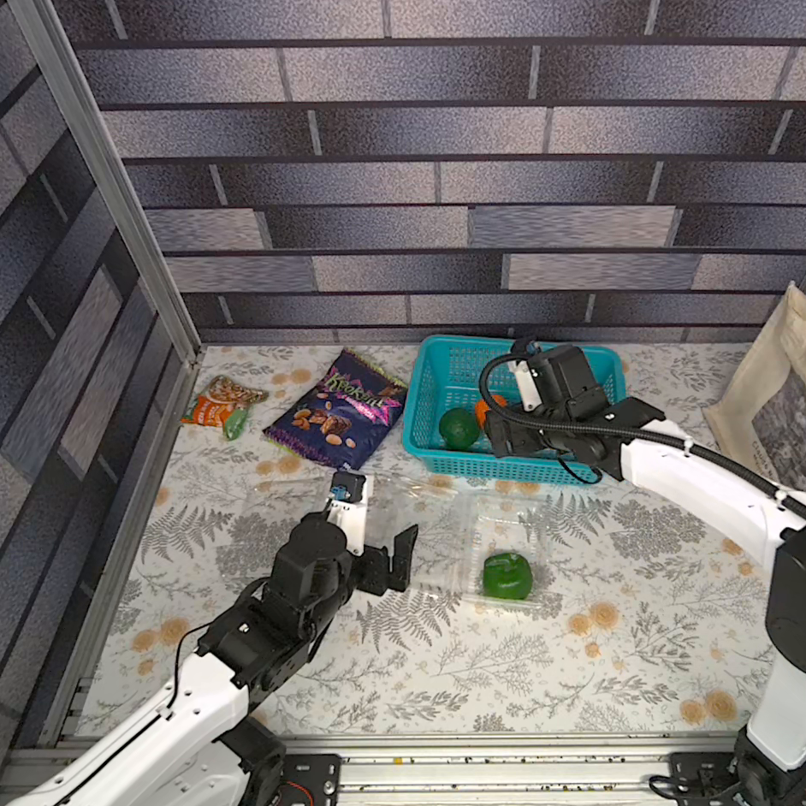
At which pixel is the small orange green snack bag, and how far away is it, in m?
(225, 404), 1.091 m
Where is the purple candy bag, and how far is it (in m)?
(342, 417), 1.055 m
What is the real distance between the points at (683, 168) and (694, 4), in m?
0.236
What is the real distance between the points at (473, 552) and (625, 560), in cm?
23.3
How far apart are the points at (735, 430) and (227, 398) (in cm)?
89.4
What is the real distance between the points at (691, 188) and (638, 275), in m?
0.183
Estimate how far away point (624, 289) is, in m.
1.184
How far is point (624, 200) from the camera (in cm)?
103.8
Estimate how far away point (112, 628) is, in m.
0.888
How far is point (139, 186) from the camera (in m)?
1.002
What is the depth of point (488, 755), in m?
0.794
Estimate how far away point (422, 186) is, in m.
1.018
